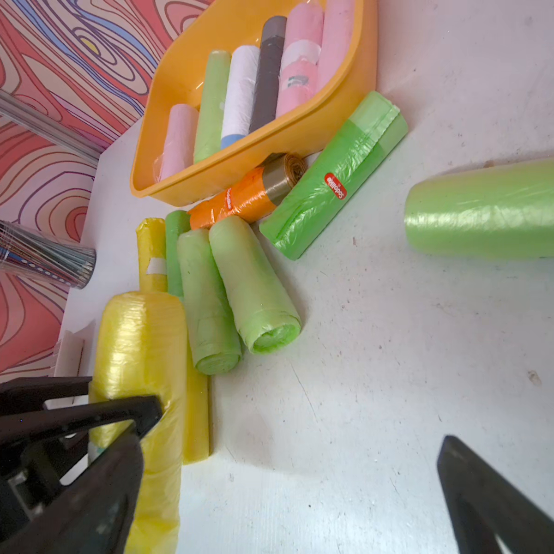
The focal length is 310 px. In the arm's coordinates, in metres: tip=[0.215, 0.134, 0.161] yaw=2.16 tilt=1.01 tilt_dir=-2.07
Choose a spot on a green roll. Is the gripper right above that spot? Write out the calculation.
Green roll: pixel (374, 129)
Where the gripper would land: (425, 431)
Offset right in the image ≈ 0.004 m
Offset up in the image ≈ 0.208 m
Image right, in the arm's axes = (cos(yaw), sin(yaw)) = (cos(2.16), sin(2.16)) = (-0.556, 0.831)
Image up, in the arm's axes = (-sin(yaw), cos(yaw)) = (-0.831, -0.556)
Move = offset right × image right + offset up × image up = 0.004 × (-0.556, 0.831) + 0.208 × (-0.831, -0.556) = (-0.175, -0.112) m
Goal = tip + move = (0.215, 0.134) + (-0.175, -0.112) = (0.040, 0.022) m
Length of the move = √((-0.175)² + (-0.112)²) = 0.208 m
Lined up (within 0.02 m)? 0.208 ≥ 0.02, so no
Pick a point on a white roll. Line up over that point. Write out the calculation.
White roll: pixel (244, 60)
Where the gripper would land: (425, 431)
Offset right in the image ≈ -0.139 m
Offset up in the image ≈ 0.388 m
Image right, in the arm's axes = (cos(yaw), sin(yaw)) = (cos(2.16), sin(2.16)) = (-0.556, 0.831)
Image up, in the arm's axes = (-sin(yaw), cos(yaw)) = (-0.831, -0.556)
Move = offset right × image right + offset up × image up = -0.139 × (-0.556, 0.831) + 0.388 × (-0.831, -0.556) = (-0.245, -0.331) m
Goal = tip + move = (0.215, 0.134) + (-0.245, -0.331) = (-0.030, -0.197) m
Length of the move = √((-0.245)² + (-0.331)²) = 0.412 m
Already lined up (within 0.02 m)? 0.412 ≥ 0.02, so no
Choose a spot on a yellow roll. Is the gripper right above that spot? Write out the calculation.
Yellow roll: pixel (152, 229)
Where the gripper would land: (425, 431)
Offset right in the image ≈ -0.318 m
Offset up in the image ≈ 0.231 m
Image right, in the arm's axes = (cos(yaw), sin(yaw)) = (cos(2.16), sin(2.16)) = (-0.556, 0.831)
Image up, in the arm's axes = (-sin(yaw), cos(yaw)) = (-0.831, -0.556)
Move = offset right × image right + offset up × image up = -0.318 × (-0.556, 0.831) + 0.231 × (-0.831, -0.556) = (-0.015, -0.393) m
Goal = tip + move = (0.215, 0.134) + (-0.015, -0.393) = (0.200, -0.259) m
Length of the move = √((-0.015)² + (-0.393)²) = 0.393 m
Lined up (within 0.02 m)? 0.393 ≥ 0.02, so no
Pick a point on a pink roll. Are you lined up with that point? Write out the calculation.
Pink roll: pixel (177, 158)
Where the gripper would land: (425, 431)
Offset right in the image ≈ -0.274 m
Offset up in the image ≈ 0.320 m
Image right, in the arm's axes = (cos(yaw), sin(yaw)) = (cos(2.16), sin(2.16)) = (-0.556, 0.831)
Image up, in the arm's axes = (-sin(yaw), cos(yaw)) = (-0.831, -0.556)
Move = offset right × image right + offset up × image up = -0.274 × (-0.556, 0.831) + 0.320 × (-0.831, -0.556) = (-0.114, -0.406) m
Goal = tip + move = (0.215, 0.134) + (-0.114, -0.406) = (0.101, -0.272) m
Length of the move = √((-0.114)² + (-0.406)²) = 0.422 m
Lined up (within 0.02 m)? 0.422 ≥ 0.02, so no
